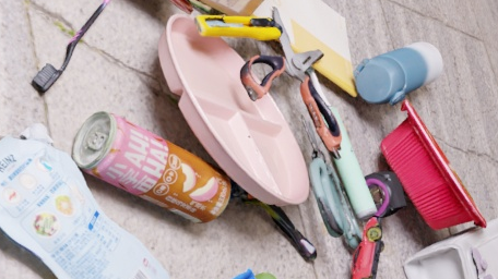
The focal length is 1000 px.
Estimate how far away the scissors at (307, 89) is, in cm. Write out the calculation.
Edges: (259, 17), (339, 155)
Physical size across the line of sight ≈ 18.1 cm
Size in pixels = √((339 - 259)² + (155 - 17)²) = 160 px
Distance from the camera = focal length × physical size / size in pixels = 1000 × 18.1 / 160 = 113.1 cm
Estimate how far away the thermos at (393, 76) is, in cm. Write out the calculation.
Edges: (356, 90), (442, 59)
Physical size across the line of sight ≈ 12.3 cm
Size in pixels = √((442 - 356)² + (90 - 59)²) = 91 px
Distance from the camera = focal length × physical size / size in pixels = 1000 × 12.3 / 91 = 135.2 cm
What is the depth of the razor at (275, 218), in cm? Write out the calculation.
Edges: (231, 183), (317, 255)
Physical size across the line of sight ≈ 12.0 cm
Size in pixels = √((317 - 231)² + (255 - 183)²) = 112 px
Distance from the camera = focal length × physical size / size in pixels = 1000 × 12.0 / 112 = 107.1 cm
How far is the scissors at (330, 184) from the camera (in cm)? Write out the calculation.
Edges: (308, 129), (357, 247)
Physical size across the line of sight ≈ 14.3 cm
Size in pixels = √((357 - 308)² + (247 - 129)²) = 128 px
Distance from the camera = focal length × physical size / size in pixels = 1000 × 14.3 / 128 = 111.7 cm
